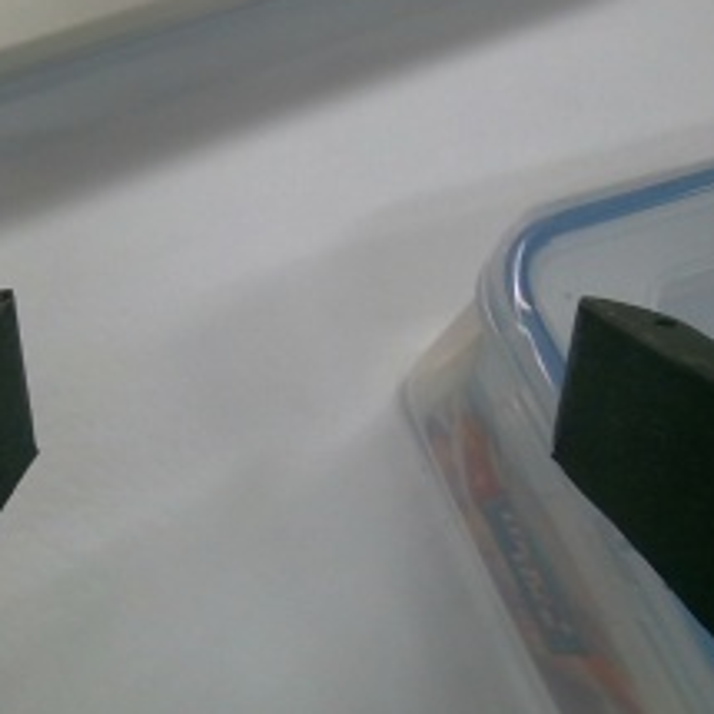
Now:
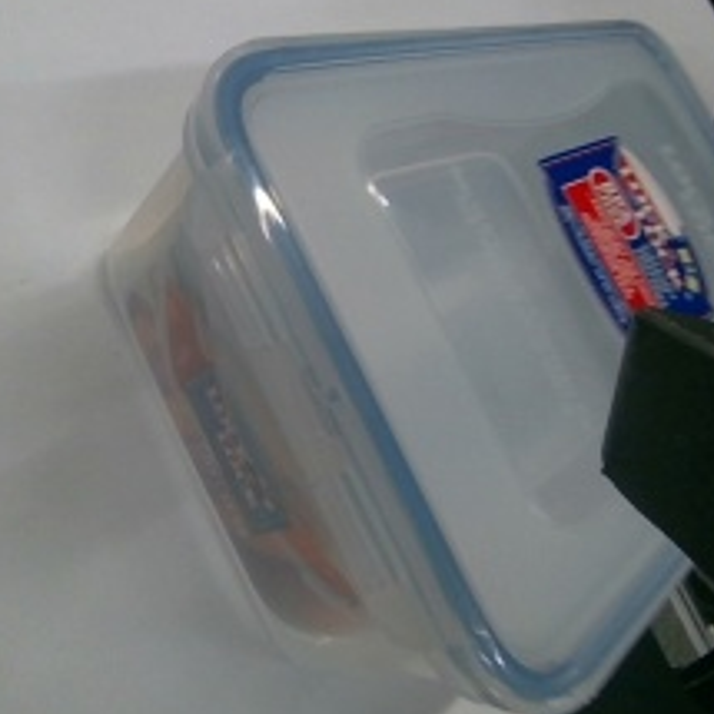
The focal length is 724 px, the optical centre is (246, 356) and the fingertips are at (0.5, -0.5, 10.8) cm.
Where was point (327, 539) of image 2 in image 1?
[627, 676]
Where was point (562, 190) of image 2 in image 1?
out of view
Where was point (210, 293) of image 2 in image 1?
[504, 434]
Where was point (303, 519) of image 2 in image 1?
[602, 651]
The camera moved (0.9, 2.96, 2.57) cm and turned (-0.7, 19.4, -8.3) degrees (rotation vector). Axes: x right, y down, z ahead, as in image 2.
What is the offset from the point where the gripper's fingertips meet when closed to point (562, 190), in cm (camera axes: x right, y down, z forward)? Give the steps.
Same point in image 1: out of view, so can't triangulate
Depth by eye ≈ 15.9 cm
Right of the camera = (x − centre x) × depth / focal length = (562 − 246) × 15.9 / 724 = 6.9 cm
Down from the camera = (y − centre y) × depth / focal length = (190 − 356) × 15.9 / 724 = -3.6 cm
From the fingertips = (right, down, depth) − fingertips = (6.9, -3.6, 15.9) − (0.5, -0.5, 10.8) = (6.4, -3.1, 5.1) cm
Would the fingertips close on that exact spot? no
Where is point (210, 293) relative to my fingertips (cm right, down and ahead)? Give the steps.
Same point in image 1: (504, 434)
Lens distortion: small
Corrected for the turn = (504, 434) rotated by (0.7, -19.4, 8.3) degrees = (237, 438)
Parallax in y = 438 − 293 = 145 px
Pixels from centre = 438 − 356 = 82 px
Depth = (focal length × move down − pixels from centre × move ahead) / parallax = (724 × 2.96 − 82 × 2.57) / 145 = (2143.04 − 210.74) / 145 = 1932.3 / 145 = 13.3 cm
Right of the camera = (x − centre x) × depth / focal length = (210 − 246) × 13.3 / 724 = -0.7 cm
Down from the camera = (y − centre y) × depth / focal length = (293 − 356) × 13.3 / 724 = -1.2 cm
From the fingertips = (right, down, depth) − fingertips = (-0.7, -1.2, 13.3) − (0.5, -0.5, 10.8) = (-1.2, -0.7, 2.5) cm
Would the fingertips close on that exact spot? no
